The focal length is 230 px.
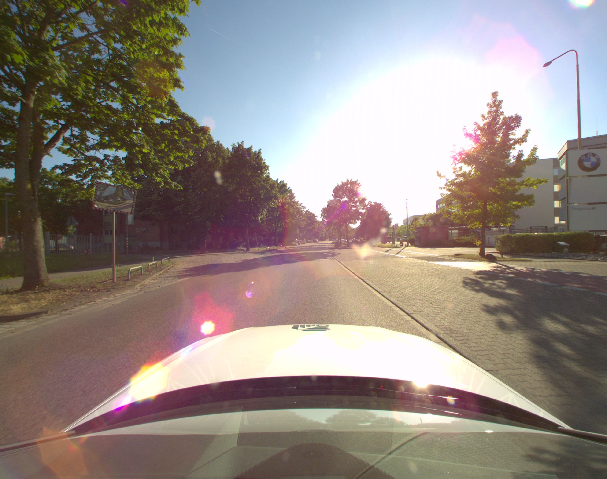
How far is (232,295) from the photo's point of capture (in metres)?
6.35

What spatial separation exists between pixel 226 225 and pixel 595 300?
132 ft

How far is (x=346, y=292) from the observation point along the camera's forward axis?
643cm

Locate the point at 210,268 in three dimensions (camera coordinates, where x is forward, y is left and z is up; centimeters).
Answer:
(1338, 570, -175)

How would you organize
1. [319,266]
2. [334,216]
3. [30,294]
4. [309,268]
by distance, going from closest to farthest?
[30,294], [309,268], [319,266], [334,216]

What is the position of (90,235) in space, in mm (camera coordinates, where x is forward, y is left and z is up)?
(23699, 22711, 290)

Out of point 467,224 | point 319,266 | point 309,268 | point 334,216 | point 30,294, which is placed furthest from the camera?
point 334,216

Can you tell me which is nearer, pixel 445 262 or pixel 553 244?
pixel 445 262

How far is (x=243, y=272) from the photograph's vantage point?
435 inches

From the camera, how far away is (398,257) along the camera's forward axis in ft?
54.4

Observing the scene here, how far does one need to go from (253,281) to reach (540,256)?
15.8 m

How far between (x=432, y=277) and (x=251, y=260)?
14.0 m

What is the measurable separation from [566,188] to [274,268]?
54.2ft

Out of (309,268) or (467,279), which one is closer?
(467,279)

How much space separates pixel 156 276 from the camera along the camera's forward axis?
10251mm

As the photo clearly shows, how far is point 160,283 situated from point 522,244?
21.1 m

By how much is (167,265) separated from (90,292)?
7.43 m

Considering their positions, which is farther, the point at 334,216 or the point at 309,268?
the point at 334,216

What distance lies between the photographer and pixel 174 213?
27408 millimetres

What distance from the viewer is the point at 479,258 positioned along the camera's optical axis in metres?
13.0

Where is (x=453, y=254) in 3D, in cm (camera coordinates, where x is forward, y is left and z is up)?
(1622, -1043, -115)

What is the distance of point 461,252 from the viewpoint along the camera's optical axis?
18251 mm

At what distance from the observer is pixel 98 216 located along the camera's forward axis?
1582 inches
